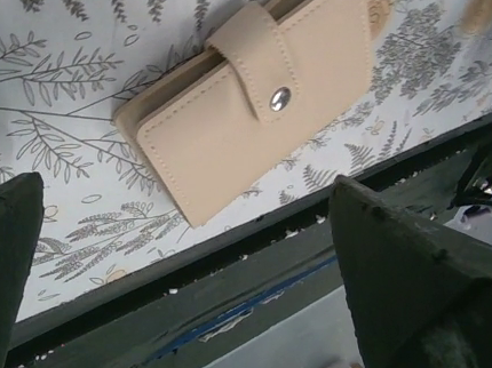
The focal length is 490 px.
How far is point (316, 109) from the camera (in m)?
0.210
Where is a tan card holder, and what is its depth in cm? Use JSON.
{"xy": [238, 106], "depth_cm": 18.0}
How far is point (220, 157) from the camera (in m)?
0.192
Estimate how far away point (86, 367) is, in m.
0.265
